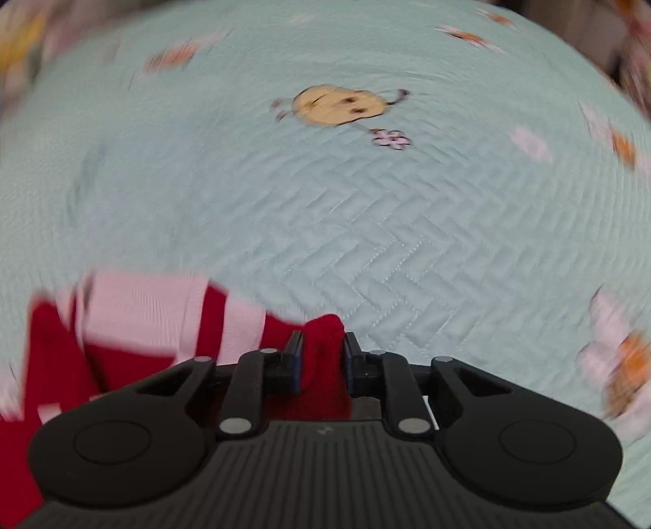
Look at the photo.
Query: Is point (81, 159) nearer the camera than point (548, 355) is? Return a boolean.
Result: False
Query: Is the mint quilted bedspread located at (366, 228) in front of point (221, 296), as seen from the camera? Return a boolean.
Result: False
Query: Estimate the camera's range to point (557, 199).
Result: Around 8.4 inches.
